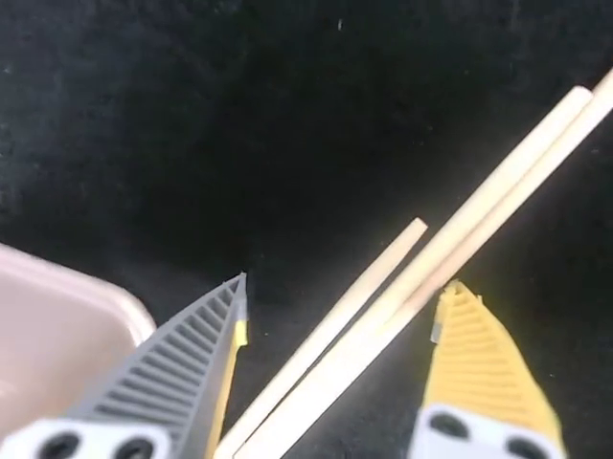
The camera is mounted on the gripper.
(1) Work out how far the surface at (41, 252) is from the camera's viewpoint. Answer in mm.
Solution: 134mm
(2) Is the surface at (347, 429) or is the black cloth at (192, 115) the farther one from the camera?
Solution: the surface at (347, 429)
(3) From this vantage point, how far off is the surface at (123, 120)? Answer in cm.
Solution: 11.9cm
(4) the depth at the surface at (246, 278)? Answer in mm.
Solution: 127mm
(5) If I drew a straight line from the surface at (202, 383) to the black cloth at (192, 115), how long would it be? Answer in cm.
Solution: 6.8cm
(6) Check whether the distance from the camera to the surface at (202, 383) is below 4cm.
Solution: no
